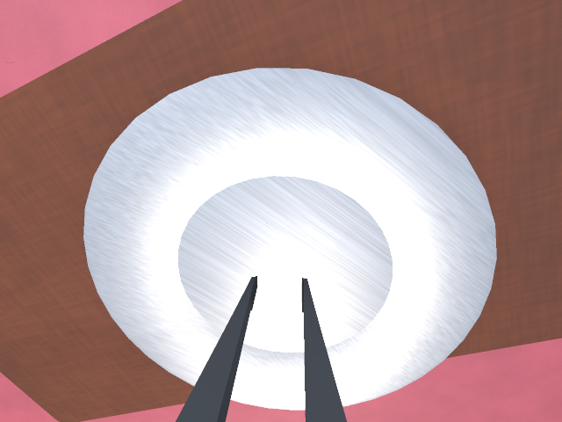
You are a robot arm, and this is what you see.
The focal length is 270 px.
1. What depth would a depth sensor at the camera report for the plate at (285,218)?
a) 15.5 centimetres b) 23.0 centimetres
a)
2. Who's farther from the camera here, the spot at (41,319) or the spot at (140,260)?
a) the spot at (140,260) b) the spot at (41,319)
b)
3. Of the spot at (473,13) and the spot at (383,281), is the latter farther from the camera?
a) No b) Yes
b)
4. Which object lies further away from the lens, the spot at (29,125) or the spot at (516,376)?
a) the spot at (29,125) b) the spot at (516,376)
b)
